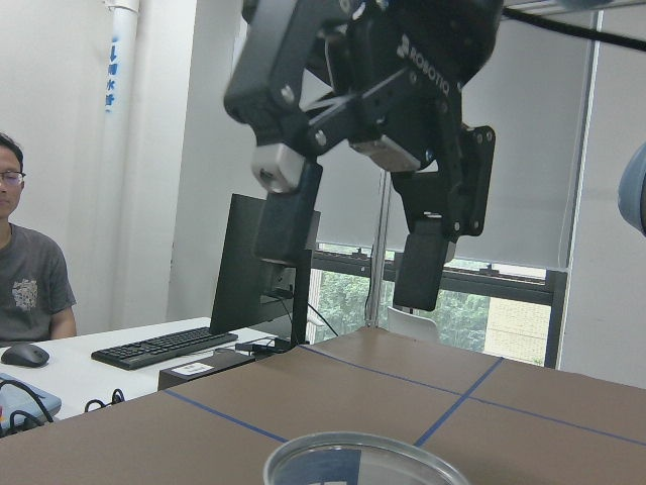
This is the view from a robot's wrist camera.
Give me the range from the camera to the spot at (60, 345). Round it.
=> roughly 50in
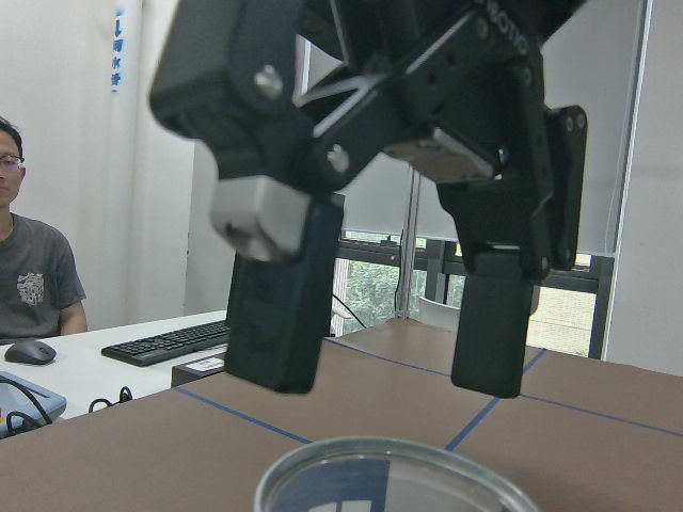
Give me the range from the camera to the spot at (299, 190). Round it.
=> roughly 4in
